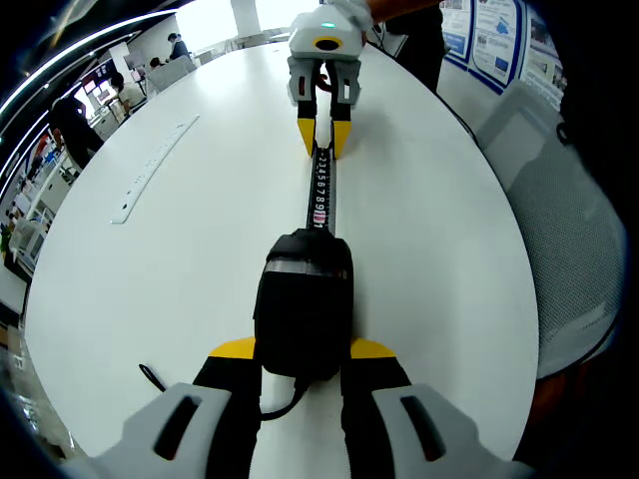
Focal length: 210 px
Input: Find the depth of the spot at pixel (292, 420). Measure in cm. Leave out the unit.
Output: 11.5
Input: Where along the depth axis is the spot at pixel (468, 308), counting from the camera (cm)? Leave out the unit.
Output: 14.6
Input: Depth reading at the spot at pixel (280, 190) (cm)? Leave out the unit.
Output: 22.4
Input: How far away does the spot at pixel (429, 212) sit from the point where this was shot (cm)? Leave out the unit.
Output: 19.9
